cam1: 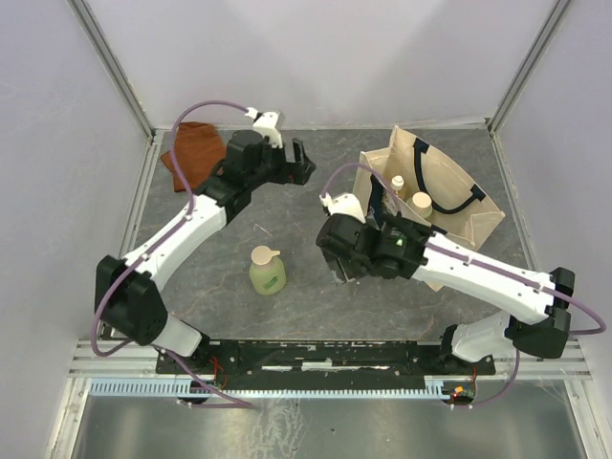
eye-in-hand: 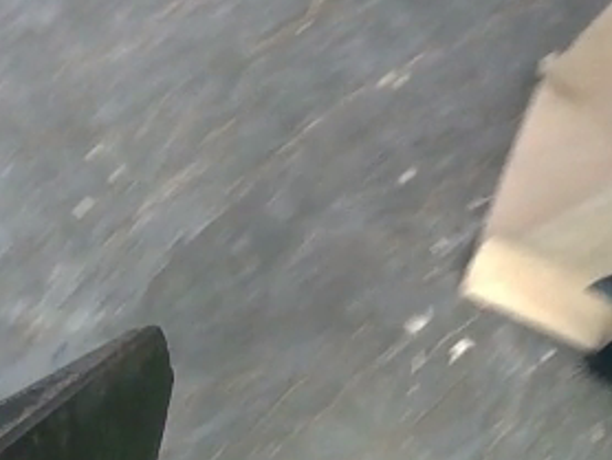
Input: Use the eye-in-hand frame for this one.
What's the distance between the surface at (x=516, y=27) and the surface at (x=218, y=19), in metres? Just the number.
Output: 0.163
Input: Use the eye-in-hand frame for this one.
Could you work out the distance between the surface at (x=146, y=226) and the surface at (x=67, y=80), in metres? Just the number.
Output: 0.077
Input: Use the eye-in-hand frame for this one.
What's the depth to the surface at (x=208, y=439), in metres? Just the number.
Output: 0.373
